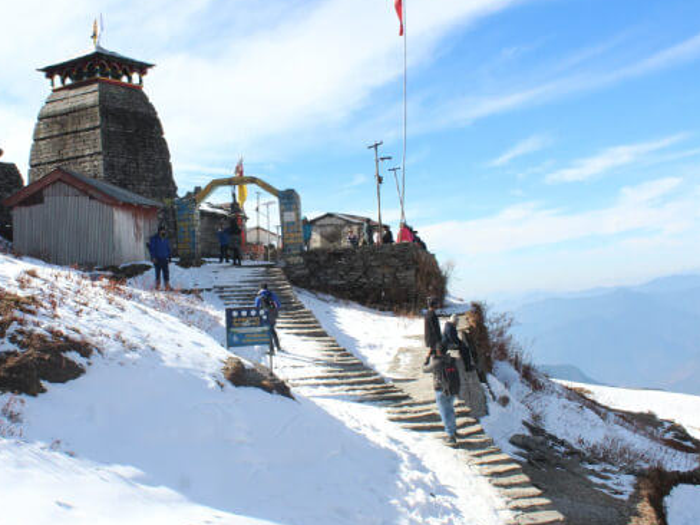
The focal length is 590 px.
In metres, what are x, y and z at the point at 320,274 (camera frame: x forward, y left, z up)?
(23.47, 1.21, -0.48)

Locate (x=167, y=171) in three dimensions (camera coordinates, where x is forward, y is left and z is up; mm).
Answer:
(30155, 9679, 4813)

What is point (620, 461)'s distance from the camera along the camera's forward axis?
44.6 feet

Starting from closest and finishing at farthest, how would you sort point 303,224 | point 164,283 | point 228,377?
1. point 228,377
2. point 164,283
3. point 303,224

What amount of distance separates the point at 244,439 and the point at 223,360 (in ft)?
7.27

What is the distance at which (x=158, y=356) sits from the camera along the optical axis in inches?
350

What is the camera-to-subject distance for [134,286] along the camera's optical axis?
676 inches

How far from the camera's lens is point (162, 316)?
11.6 m

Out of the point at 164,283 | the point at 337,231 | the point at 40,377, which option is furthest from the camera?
the point at 337,231

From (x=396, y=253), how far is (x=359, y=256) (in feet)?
4.81

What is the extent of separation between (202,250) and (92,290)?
27185 mm

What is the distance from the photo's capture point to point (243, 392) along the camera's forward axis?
9.08 meters

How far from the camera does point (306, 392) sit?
1179 cm

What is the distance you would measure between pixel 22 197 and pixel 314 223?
33.9 metres

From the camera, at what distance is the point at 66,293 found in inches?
396

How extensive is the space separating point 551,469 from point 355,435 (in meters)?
4.18

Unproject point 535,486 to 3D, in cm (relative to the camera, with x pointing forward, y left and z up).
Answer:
(984, -291, -356)

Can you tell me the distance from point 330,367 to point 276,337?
1768mm

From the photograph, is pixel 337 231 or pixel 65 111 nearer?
pixel 65 111

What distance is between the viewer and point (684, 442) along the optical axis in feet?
69.1

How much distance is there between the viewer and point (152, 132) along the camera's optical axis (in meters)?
30.0

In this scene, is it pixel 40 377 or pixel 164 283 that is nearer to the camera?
pixel 40 377

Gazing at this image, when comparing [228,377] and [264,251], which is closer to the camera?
[228,377]
